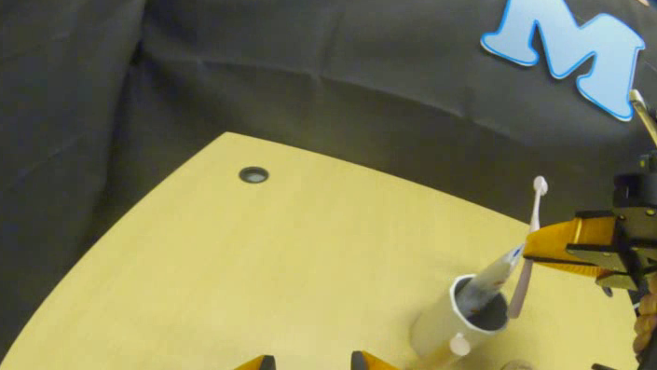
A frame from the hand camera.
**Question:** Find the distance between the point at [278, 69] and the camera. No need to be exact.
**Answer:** About 0.63 m

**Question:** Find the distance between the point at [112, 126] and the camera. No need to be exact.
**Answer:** About 0.65 m

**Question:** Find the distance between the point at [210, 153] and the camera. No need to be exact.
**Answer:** About 0.60 m

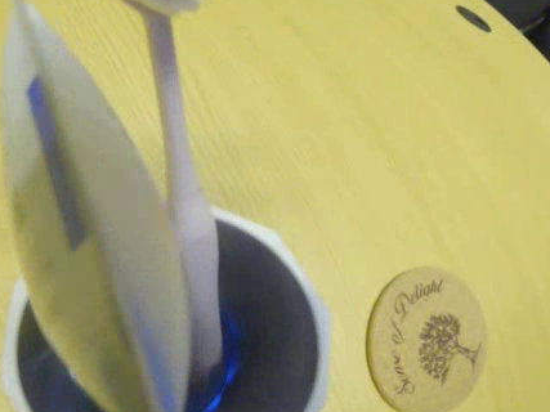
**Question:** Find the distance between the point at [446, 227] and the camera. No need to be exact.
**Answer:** About 0.32 m

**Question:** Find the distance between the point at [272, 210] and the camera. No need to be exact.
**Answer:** About 0.27 m

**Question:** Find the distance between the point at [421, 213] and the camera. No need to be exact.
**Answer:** About 0.31 m

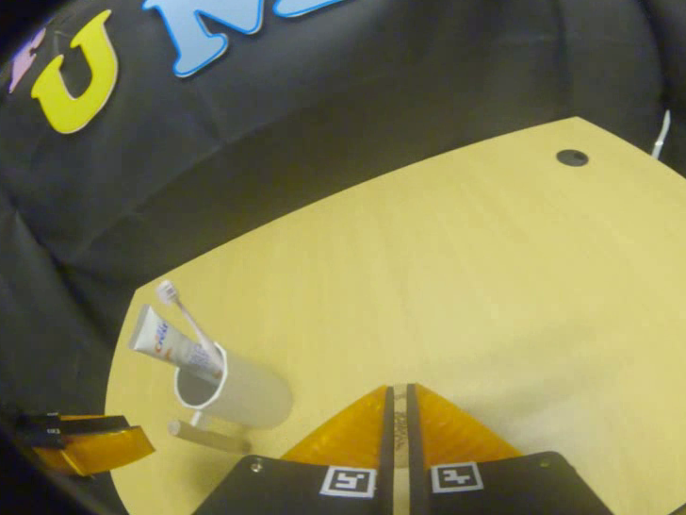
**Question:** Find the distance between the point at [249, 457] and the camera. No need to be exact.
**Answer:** About 0.07 m

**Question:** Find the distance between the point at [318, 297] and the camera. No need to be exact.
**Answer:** About 0.40 m

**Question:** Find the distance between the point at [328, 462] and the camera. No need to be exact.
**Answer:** About 0.08 m

